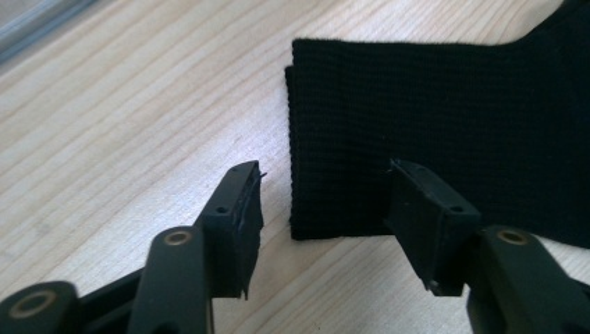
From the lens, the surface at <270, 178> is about 126mm away.
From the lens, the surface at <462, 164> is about 128mm away.
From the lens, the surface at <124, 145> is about 127mm away.
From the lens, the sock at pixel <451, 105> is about 132mm away.
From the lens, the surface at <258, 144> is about 128mm away.
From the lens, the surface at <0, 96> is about 129mm away.
